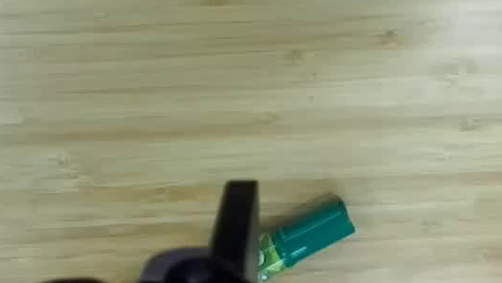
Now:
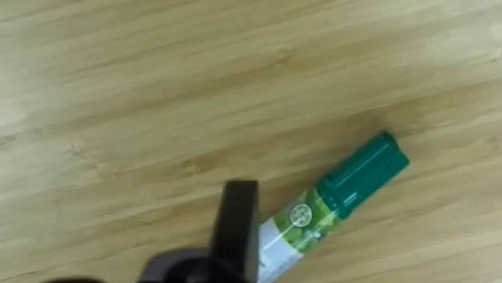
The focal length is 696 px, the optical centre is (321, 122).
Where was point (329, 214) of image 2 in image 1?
[278, 261]
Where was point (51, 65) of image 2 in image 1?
[57, 81]
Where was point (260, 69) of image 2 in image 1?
[244, 125]
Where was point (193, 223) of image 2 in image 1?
[154, 242]
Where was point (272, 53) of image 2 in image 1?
[258, 114]
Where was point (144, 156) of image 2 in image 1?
[123, 177]
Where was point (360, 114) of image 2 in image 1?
[321, 180]
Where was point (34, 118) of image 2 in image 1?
[29, 124]
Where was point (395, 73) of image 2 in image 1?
[358, 152]
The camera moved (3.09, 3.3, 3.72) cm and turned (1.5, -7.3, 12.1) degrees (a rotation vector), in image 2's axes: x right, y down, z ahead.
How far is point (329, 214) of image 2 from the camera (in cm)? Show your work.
Match in image 1: (278, 261)
Lens distortion: small
Corrected for the turn = (278, 261) rotated by (-1.5, 7.3, -12.1) degrees = (398, 277)
Disparity in x = 398 - 329 = 69 px
Pixels from centre = 398 - 321 = 77 px
Depth = (focal length · move right - pixels from centre · move ahead) / disparity = (696 · 3.09 - 77 · 3.72) / 69 = (2150.64 - 286.44) / 69 = 1864.2 / 69 = 27.0 cm
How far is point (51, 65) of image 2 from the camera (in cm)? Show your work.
Match in image 1: (57, 81)
Lens distortion: small
Corrected for the turn = (57, 81) rotated by (-1.5, 7.3, -12.1) degrees = (153, 145)
Disparity in x = 153 - 51 = 102 px
Pixels from centre = 153 - 321 = -168 px
Depth = (focal length · move right - pixels from centre · move ahead) / disparity = (696 · 3.09 - (-168) · 3.72) / 102 = (2150.64 - (-624.96)) / 102 = 2775.6 / 102 = 27.2 cm
